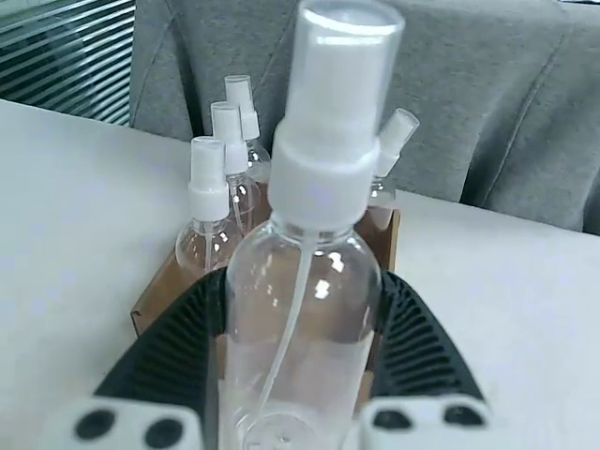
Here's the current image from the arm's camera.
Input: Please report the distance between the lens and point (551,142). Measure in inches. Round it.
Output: 14 in.
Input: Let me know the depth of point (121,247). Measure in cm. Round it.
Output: 37 cm.
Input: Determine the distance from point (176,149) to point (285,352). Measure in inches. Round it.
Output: 16 in.
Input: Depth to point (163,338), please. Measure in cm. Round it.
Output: 10 cm.
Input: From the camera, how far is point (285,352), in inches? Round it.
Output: 5 in.
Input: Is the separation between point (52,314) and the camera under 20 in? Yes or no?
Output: Yes.
